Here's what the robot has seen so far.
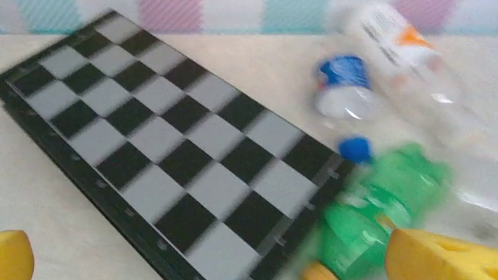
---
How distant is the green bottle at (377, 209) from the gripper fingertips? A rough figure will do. 0.22 m
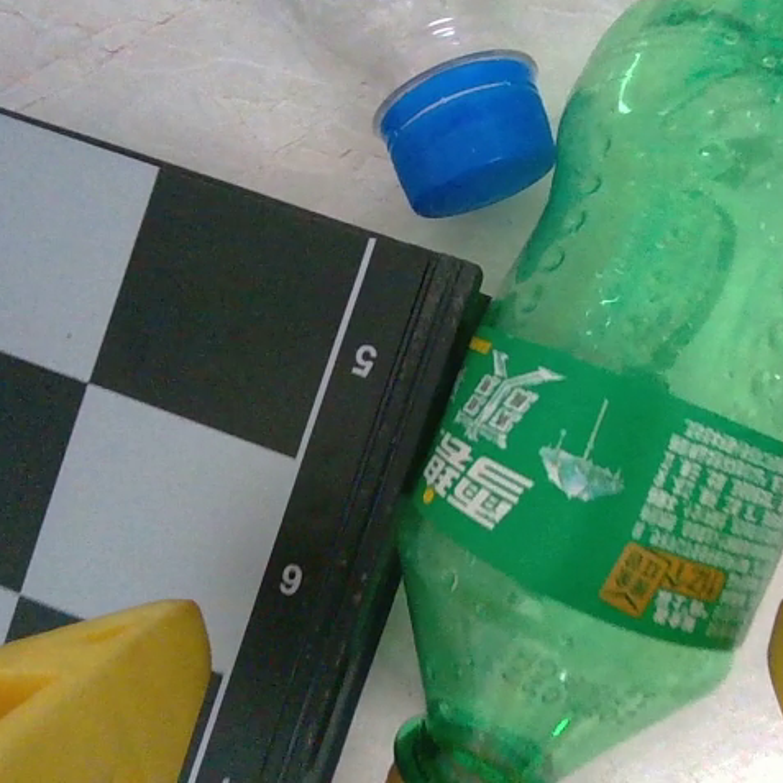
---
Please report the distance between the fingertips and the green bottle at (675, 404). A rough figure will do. 0.04 m
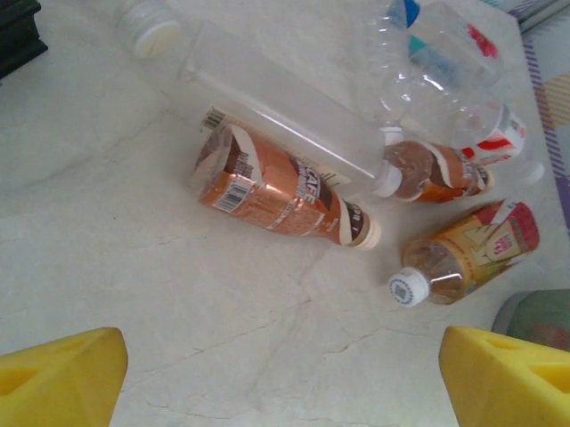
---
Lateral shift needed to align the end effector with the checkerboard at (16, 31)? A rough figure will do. 0.16 m to the left
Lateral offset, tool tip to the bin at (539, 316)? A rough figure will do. 0.28 m to the right
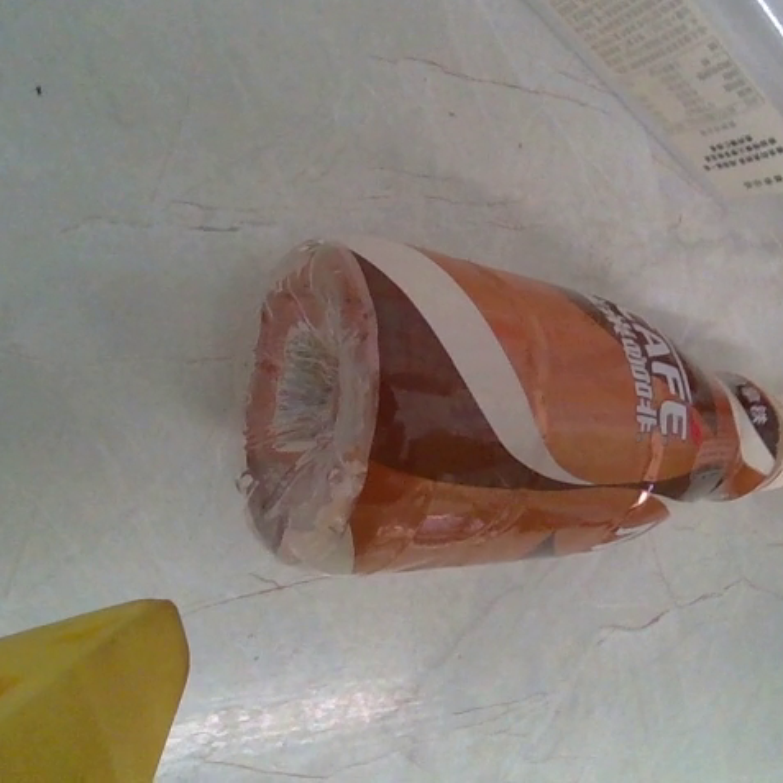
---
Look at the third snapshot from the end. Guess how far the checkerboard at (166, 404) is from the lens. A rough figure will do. 0.11 m
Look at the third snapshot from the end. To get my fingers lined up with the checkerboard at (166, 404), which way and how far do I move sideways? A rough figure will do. 0.06 m to the left
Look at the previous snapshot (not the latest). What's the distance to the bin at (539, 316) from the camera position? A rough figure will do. 0.38 m
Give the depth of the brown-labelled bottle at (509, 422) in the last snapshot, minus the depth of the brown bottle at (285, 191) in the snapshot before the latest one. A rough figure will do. -0.13 m
